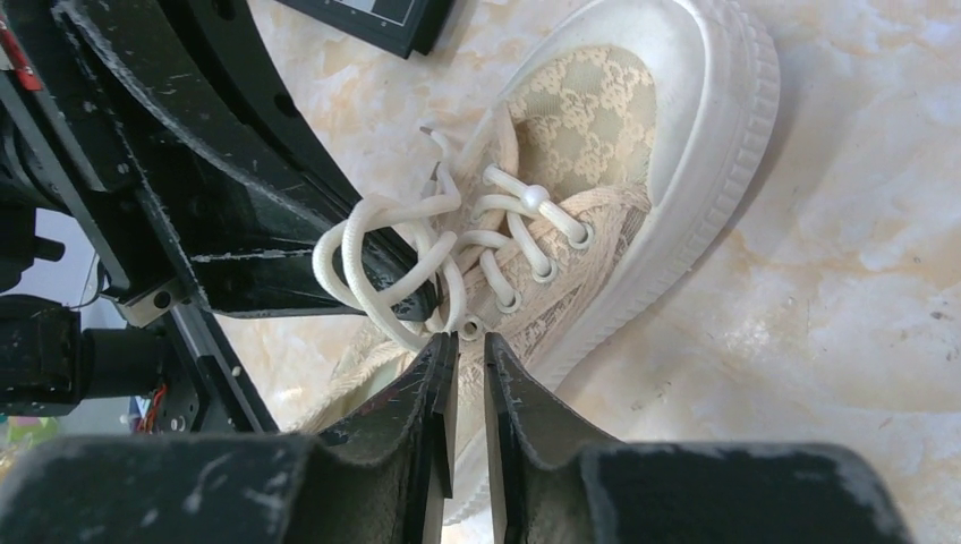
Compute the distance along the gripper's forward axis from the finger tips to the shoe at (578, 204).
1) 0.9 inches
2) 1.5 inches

2) 1.5 inches

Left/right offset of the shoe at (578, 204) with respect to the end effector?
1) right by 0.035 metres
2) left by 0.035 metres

1) right by 0.035 metres

